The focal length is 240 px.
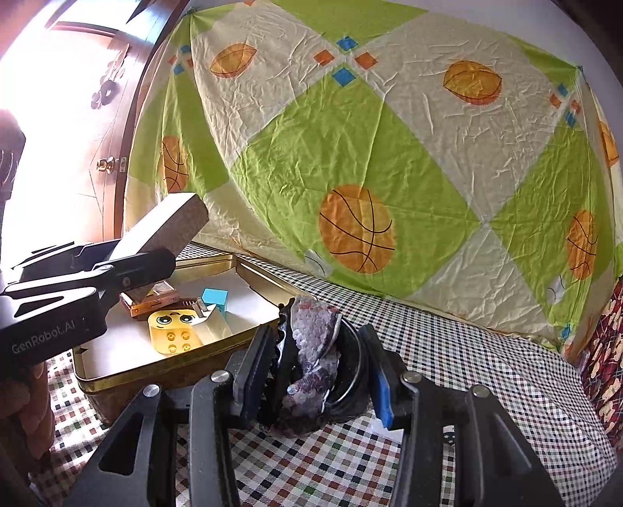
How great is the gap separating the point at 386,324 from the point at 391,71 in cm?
48.6

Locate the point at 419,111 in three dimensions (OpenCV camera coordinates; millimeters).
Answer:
(197, -293, 346)

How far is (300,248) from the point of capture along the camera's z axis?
500mm

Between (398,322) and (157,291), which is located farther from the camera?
(398,322)

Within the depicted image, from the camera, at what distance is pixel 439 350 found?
1.073 feet

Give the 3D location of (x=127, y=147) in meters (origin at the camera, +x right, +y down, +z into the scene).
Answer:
(-0.645, -0.418, 0.554)

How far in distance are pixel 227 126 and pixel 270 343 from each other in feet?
1.765

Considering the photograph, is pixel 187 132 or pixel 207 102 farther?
pixel 187 132

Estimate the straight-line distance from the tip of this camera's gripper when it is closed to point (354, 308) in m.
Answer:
0.299

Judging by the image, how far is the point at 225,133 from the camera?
46.5 centimetres

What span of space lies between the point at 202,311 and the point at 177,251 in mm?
107

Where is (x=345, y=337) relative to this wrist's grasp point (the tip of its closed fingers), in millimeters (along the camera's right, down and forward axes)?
(12, -6, -28)

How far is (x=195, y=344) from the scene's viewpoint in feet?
0.688

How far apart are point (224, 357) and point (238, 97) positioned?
540mm

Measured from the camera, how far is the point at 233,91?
0.430m

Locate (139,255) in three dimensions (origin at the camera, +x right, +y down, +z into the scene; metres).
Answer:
(-0.096, -0.007, 0.106)

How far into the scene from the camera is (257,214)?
20.13 inches

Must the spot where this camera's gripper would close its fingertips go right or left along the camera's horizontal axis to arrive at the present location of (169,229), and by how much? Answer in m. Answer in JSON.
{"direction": "left", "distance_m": 0.089}

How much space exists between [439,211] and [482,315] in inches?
9.17

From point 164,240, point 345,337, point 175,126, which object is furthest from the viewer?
point 175,126

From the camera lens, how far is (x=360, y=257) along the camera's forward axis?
1.468 ft

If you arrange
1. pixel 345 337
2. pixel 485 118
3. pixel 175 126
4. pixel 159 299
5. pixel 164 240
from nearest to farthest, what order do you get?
pixel 345 337 → pixel 164 240 → pixel 159 299 → pixel 485 118 → pixel 175 126

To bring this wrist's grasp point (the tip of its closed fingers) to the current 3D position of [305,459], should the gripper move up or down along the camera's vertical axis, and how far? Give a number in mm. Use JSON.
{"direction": "down", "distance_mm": 110}

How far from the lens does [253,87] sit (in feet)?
1.366

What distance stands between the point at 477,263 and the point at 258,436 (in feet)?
1.466

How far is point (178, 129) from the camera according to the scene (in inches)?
19.57
